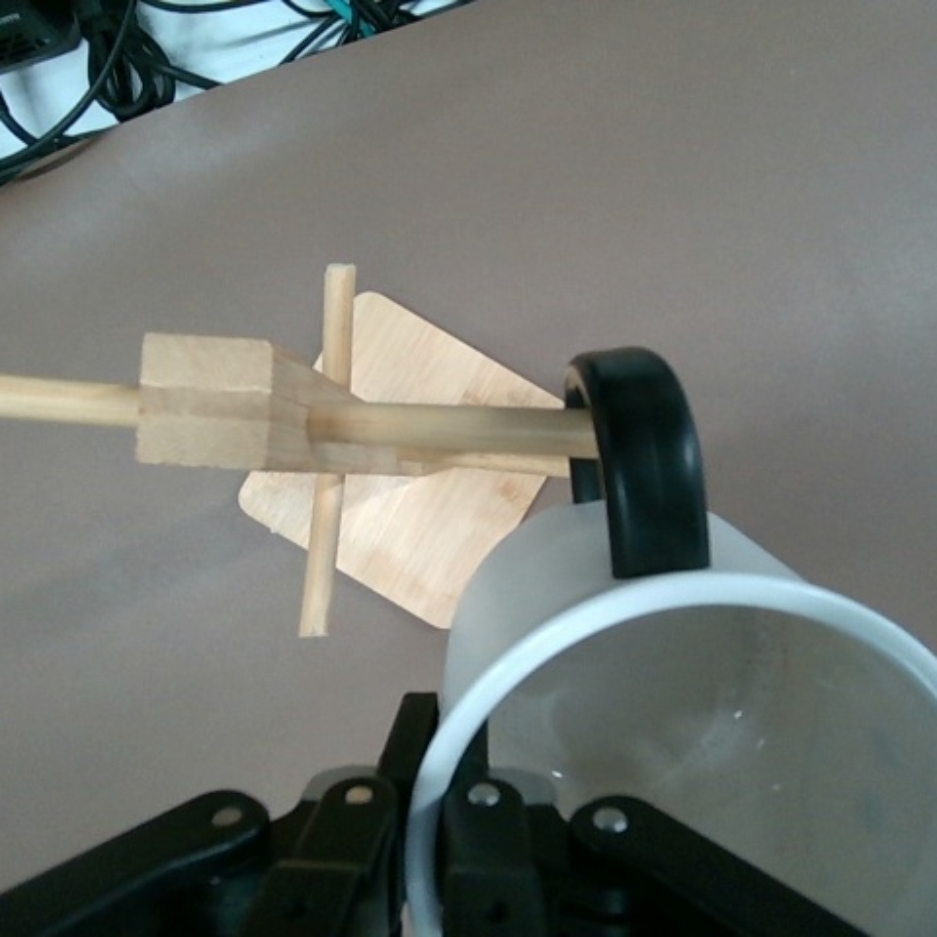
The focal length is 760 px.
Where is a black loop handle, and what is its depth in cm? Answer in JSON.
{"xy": [649, 469], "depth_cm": 12.1}
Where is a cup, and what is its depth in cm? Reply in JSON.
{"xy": [641, 654], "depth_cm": 20.1}
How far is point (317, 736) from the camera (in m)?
0.482
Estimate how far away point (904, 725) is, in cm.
14.1
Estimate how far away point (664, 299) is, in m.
0.484
